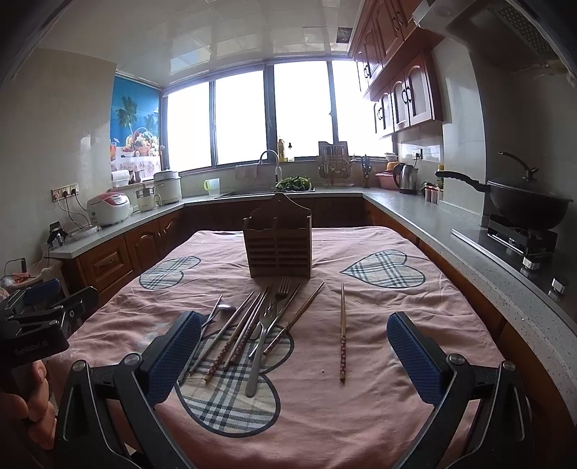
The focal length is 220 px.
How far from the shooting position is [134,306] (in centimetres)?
38.2

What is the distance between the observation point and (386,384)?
210mm

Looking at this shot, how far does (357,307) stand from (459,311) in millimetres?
199

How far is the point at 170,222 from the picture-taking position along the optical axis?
1.499 m

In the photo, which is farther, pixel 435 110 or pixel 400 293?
pixel 435 110

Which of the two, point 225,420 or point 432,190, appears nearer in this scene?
point 225,420

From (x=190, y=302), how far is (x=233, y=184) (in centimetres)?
190.1

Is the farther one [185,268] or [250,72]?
[250,72]

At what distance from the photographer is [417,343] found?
0.242ft

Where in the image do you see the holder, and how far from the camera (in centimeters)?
(277,249), 48.1 centimeters

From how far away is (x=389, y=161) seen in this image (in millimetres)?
1942

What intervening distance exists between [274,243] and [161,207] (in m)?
1.522

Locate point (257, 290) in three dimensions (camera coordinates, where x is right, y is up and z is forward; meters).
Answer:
(-0.074, -0.089, 0.453)

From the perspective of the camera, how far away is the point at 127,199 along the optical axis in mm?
1199

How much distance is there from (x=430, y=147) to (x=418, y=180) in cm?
28.6

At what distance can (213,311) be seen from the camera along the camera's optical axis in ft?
1.240

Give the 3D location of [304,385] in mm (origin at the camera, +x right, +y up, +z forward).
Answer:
(13, -167, 233)

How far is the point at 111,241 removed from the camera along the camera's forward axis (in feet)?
3.008
